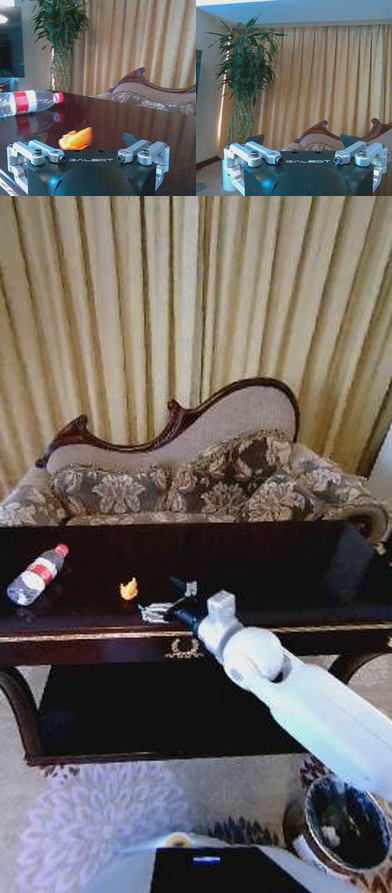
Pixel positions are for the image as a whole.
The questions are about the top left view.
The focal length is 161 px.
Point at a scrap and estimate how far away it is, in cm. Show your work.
Position in the image: (76, 139)
Opposite edges: (59, 144), (92, 136)
Size in pixels = √((92 − 59)² + (144 − 136)²) = 34 px
True size ≈ 5.6 cm
Depth = focal length × true size ÷ size in pixels = 161 × 5.6 ÷ 34 = 26.5 cm
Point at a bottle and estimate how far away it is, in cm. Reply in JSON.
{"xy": [22, 103], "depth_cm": 40.2}
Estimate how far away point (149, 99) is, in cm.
144.4
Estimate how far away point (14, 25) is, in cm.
215.8
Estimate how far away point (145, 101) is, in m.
1.427
